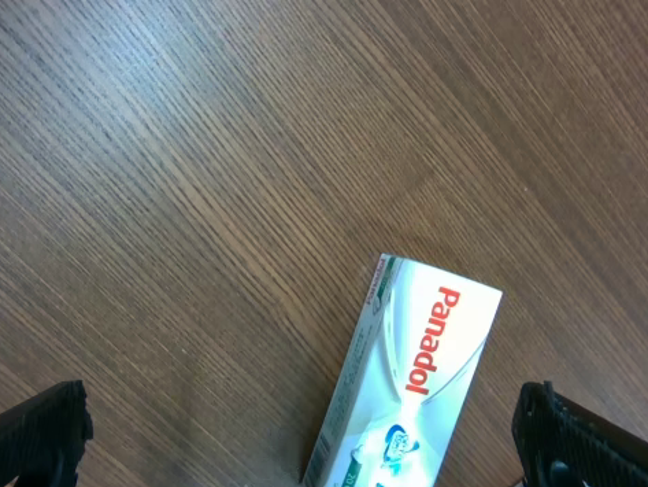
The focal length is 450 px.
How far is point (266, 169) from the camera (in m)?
0.20
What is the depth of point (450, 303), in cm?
19.2
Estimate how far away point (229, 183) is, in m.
0.19
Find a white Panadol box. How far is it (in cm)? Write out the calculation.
Pixel: (429, 307)
Endpoints: (342, 369), (459, 409)
Size in pixels = sqrt((459 - 342)^2 + (409 - 369)^2) = 124 px
Actual size ≈ 5.4 cm
Distance from the camera = focal length * actual size / size in pixels = 450 * 5.4 / 124 = 19.6 cm
